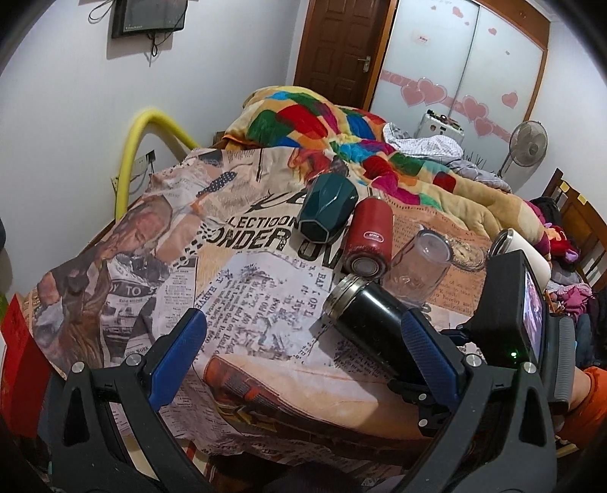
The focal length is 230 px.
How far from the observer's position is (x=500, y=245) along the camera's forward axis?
31.0 cm

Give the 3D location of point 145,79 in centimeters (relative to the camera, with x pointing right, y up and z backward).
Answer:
(-75.6, 78.9, -70.6)

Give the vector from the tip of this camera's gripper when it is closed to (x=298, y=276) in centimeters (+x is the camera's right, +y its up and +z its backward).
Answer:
(-0.6, -0.3, -15.1)

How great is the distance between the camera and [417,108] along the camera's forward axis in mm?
1623

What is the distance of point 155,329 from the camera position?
0.716ft

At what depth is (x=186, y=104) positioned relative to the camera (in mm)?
1076

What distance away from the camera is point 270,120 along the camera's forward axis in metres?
0.661

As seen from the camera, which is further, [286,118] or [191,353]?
[286,118]

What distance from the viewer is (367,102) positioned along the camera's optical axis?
5.695 feet

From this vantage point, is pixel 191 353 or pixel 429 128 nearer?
pixel 191 353

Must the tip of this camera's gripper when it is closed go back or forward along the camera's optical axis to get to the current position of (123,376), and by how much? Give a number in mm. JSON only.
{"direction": "back", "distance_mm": 78}

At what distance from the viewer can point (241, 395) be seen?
0.182 meters

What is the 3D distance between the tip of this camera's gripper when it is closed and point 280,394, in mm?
120

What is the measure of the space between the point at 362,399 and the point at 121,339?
0.302 m

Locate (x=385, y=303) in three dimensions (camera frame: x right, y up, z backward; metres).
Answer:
(0.074, -0.054, -0.199)

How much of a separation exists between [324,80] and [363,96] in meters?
0.595

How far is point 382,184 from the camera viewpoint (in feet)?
1.942

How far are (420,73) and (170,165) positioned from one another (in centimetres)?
207.1

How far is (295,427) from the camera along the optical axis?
0.204 meters

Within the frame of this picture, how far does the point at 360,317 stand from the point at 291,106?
0.719m

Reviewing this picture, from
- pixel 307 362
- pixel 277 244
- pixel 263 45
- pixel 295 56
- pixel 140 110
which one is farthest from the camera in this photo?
pixel 295 56

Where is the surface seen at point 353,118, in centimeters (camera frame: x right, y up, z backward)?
(21.6, 55.0, -89.3)

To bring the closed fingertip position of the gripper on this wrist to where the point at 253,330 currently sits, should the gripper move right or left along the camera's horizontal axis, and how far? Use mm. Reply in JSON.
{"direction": "left", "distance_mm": 52}

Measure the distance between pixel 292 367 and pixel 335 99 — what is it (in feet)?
9.144

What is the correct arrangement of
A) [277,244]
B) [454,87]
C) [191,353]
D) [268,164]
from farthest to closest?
1. [454,87]
2. [268,164]
3. [277,244]
4. [191,353]

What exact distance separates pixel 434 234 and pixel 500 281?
0.147m

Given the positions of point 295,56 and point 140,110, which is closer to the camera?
point 140,110
